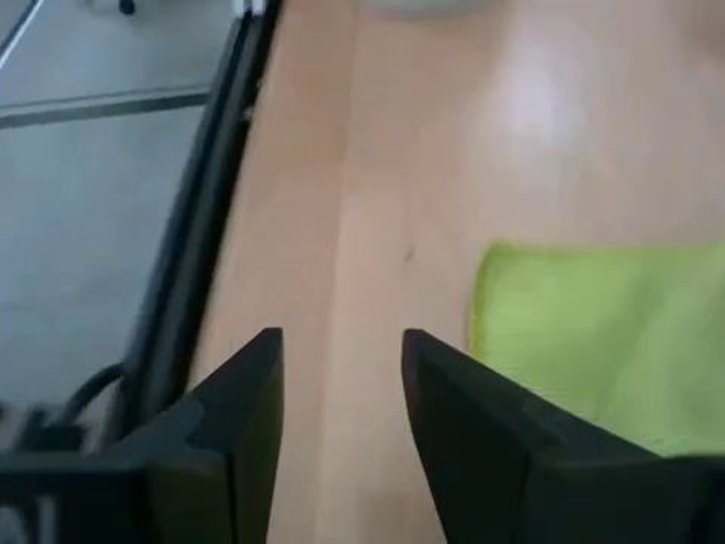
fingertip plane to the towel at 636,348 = 34 mm
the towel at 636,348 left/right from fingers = 91 mm to the right
